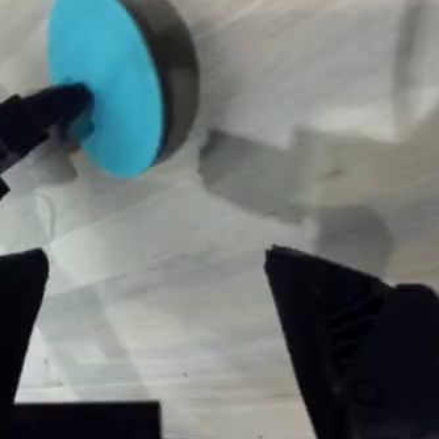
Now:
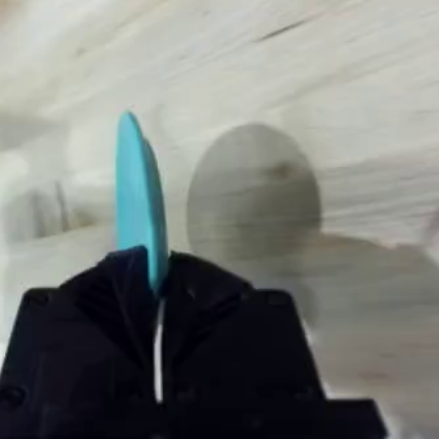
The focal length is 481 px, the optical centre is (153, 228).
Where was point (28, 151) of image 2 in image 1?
out of view
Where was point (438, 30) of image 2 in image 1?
out of view
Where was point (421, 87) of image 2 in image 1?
out of view
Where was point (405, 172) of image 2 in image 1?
out of view
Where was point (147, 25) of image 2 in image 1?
out of view
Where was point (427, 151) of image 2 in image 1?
out of view
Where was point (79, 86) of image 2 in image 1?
out of view
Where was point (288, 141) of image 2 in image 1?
out of view
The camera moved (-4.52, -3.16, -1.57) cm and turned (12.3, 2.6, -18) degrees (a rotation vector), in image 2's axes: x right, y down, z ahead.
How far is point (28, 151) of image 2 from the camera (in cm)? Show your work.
Same point in image 1: out of view, so can't triangulate
Depth by eye ~ 44.5 cm
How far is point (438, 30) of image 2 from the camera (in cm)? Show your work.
Same point in image 1: out of view, so can't triangulate
Depth by eye ~ 24.6 cm
